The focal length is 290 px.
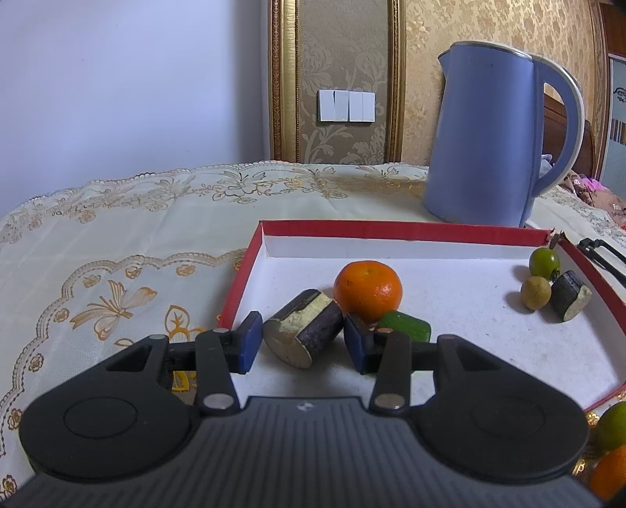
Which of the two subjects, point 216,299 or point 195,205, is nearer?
point 216,299

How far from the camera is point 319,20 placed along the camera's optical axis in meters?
0.605

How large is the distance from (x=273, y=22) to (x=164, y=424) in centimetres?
79.3

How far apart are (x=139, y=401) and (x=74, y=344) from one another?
169 mm

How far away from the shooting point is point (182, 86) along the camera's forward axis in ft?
2.174

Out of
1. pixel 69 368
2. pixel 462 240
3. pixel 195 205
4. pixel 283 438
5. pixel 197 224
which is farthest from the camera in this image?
pixel 195 205

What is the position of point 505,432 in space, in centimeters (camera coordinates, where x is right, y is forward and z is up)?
(4.2, 4.0, -3.9)

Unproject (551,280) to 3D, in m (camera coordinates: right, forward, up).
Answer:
(0.227, 0.196, -0.031)

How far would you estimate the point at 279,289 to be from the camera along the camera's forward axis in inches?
8.62

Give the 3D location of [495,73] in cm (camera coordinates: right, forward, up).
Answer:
(20.6, 22.2, 18.8)

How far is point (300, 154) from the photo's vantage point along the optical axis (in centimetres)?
77.6

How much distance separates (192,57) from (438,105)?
0.827 metres

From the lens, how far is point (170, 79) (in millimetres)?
640

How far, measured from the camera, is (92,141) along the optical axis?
2.074ft

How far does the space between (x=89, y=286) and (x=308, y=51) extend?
2.375ft

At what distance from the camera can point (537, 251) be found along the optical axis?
211mm

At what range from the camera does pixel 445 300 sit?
8.02 inches

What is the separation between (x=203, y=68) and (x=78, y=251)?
631mm

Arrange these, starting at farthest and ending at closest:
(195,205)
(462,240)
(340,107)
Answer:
(340,107), (195,205), (462,240)

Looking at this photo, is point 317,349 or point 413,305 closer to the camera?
point 317,349

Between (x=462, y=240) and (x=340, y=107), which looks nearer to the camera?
(x=462, y=240)

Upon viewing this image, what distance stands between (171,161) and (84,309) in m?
0.668

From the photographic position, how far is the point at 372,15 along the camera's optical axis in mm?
627
